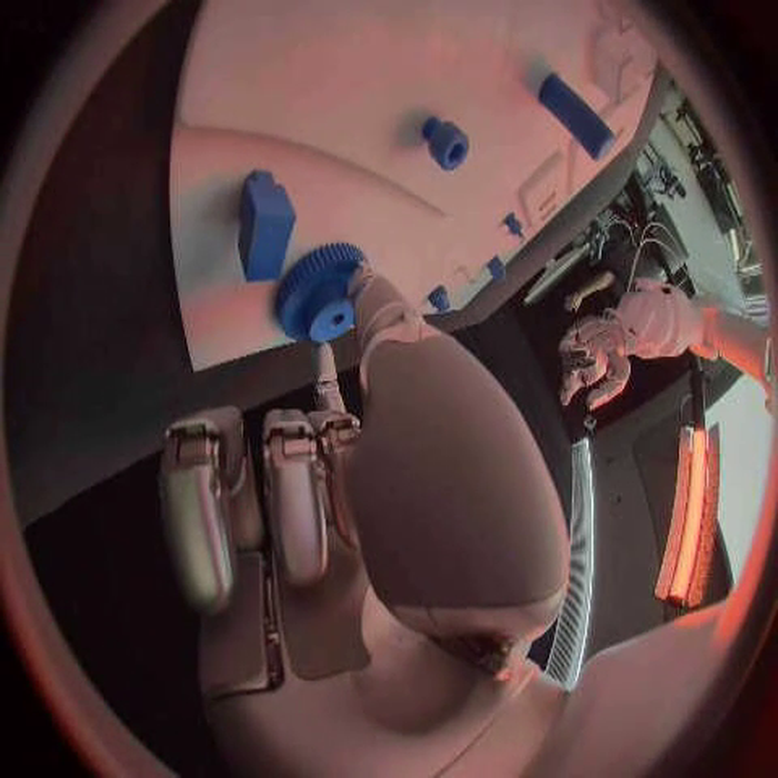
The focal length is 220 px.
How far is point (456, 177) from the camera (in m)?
0.096
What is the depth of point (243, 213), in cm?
5.4
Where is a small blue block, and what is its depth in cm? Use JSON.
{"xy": [266, 221], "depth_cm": 4.7}
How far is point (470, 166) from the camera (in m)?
0.092
